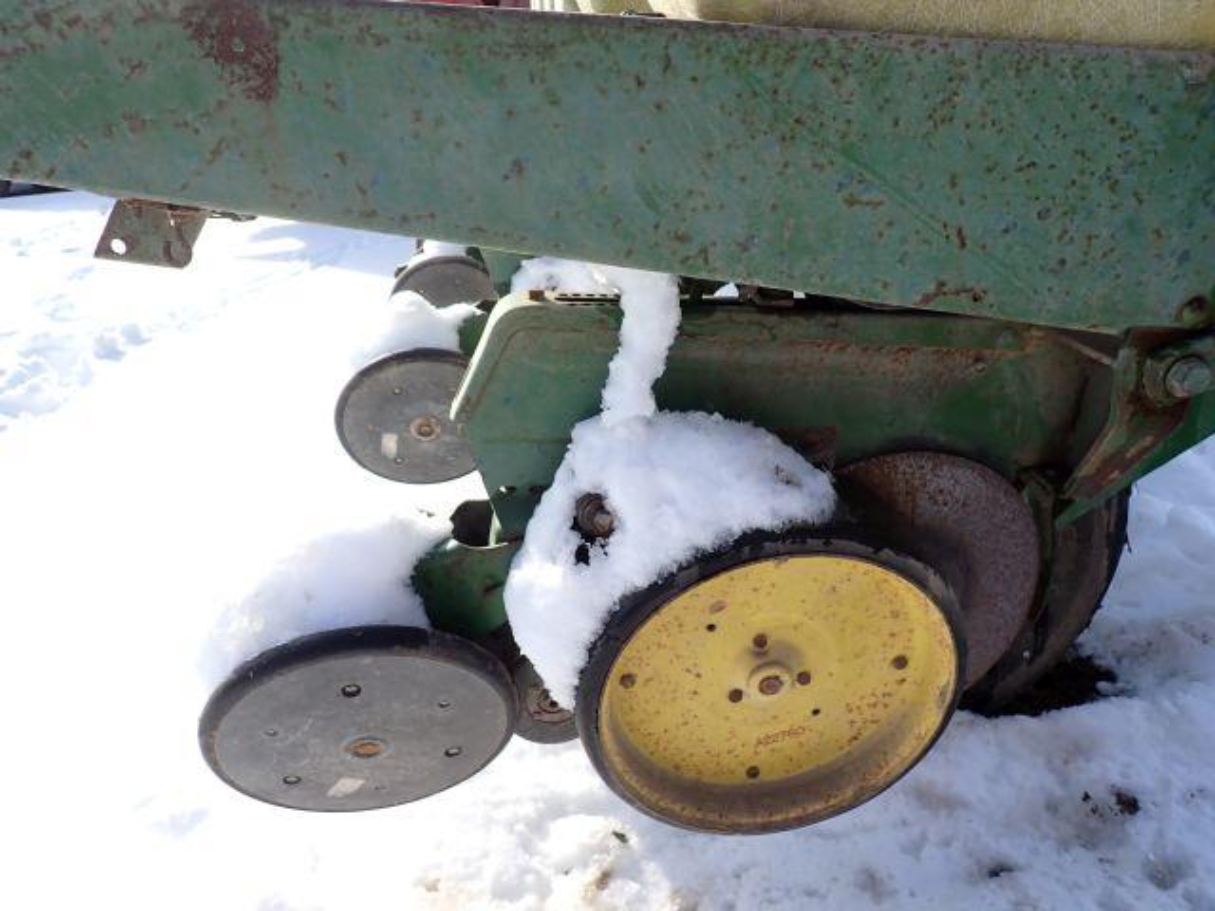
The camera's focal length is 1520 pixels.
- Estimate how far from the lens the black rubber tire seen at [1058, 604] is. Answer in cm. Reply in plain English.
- Relative to the camera, the black rubber tire seen at [1058, 604] sits at a depth of 175.1cm.
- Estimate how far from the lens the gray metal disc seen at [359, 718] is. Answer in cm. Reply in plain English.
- Relative to the camera, the gray metal disc seen at [359, 718] sits at a depth of 154.6cm.
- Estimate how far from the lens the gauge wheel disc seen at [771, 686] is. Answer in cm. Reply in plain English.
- Relative to the camera, the gauge wheel disc seen at [771, 686] sits at a depth of 150.8cm.
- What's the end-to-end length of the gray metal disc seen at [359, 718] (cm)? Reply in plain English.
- In real life, the gray metal disc seen at [359, 718] is about 32.4cm long.
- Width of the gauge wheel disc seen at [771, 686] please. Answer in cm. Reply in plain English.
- The estimated width of the gauge wheel disc seen at [771, 686] is 38.7cm.
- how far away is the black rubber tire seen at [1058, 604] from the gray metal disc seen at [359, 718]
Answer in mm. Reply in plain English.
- Going straight from the gray metal disc seen at [359, 718] to the black rubber tire seen at [1058, 604] covers 803mm.
